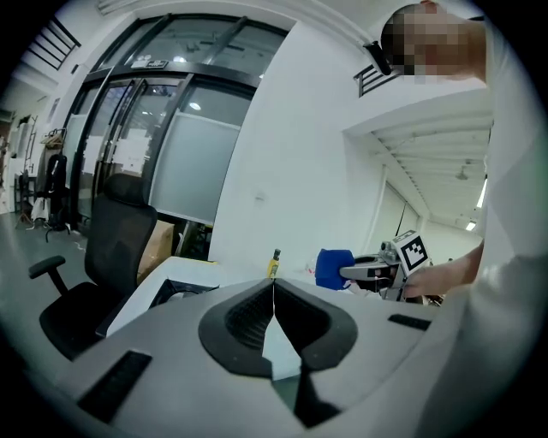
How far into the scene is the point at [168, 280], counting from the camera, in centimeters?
35.8 centimeters
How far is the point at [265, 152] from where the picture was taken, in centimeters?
120.7 centimeters
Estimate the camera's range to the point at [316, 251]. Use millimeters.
1588 millimeters
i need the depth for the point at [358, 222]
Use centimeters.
175.0 centimeters
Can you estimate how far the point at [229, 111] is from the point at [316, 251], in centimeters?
211.0 centimeters
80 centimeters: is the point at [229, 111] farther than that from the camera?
yes
